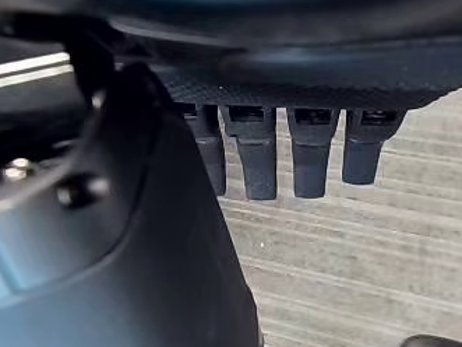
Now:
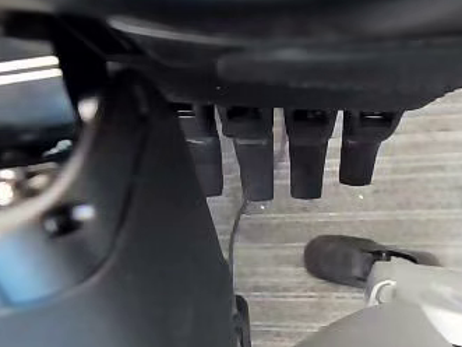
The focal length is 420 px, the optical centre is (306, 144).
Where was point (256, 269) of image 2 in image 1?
hidden
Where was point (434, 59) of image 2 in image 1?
on the gripper
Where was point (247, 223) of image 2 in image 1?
hidden
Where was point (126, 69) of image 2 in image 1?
on the gripper
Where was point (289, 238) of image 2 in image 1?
hidden
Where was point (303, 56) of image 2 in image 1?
on the gripper
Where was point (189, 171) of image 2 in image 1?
on the gripper
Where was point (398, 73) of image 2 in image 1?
on the gripper
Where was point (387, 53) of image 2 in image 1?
on the gripper
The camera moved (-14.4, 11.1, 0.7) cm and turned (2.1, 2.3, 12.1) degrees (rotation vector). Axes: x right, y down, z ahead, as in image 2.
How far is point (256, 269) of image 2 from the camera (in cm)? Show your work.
Match in image 1: hidden, so can't triangulate
Estimated depth ≈ 63.6 cm
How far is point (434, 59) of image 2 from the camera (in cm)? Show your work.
Match in image 1: it moves with the camera, so can't triangulate
Estimated depth ≈ 6.7 cm
